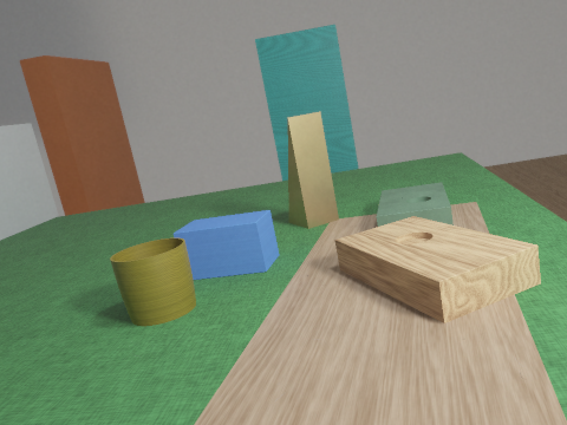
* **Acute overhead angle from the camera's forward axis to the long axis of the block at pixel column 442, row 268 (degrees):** 18°
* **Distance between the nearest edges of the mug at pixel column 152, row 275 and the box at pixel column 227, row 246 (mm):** 28mm
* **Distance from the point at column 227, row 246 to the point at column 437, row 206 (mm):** 303mm
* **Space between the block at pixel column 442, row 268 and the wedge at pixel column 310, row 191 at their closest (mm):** 230mm
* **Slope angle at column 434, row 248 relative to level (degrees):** 0°
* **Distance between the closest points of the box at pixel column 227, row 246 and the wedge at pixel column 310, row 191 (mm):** 131mm
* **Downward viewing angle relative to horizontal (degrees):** 12°
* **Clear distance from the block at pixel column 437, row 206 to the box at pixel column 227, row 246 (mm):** 148mm
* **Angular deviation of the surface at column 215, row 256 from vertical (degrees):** 0°
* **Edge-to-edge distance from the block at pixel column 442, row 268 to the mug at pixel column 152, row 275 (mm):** 171mm
